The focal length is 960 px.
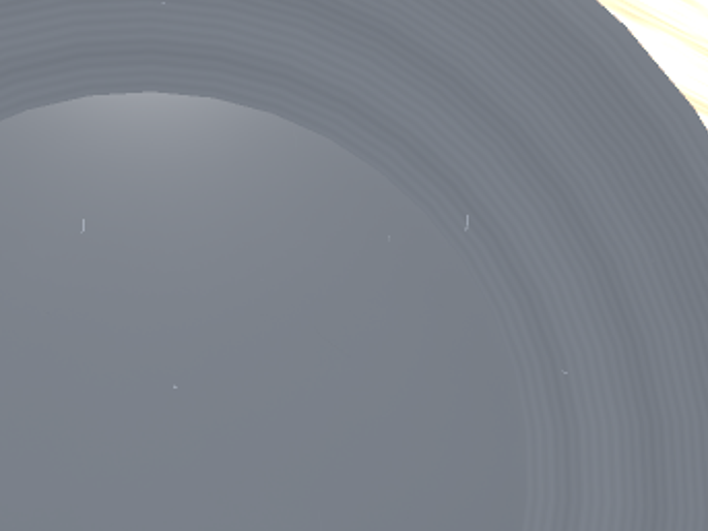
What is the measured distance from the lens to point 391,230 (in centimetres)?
20.9

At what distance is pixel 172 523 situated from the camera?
0.591ft

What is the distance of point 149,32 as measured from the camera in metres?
0.205

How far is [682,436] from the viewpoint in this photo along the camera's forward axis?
0.200m

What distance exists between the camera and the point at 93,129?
0.199 metres

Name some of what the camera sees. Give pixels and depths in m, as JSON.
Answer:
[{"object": "plate", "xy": [182, 370], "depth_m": 0.189}]
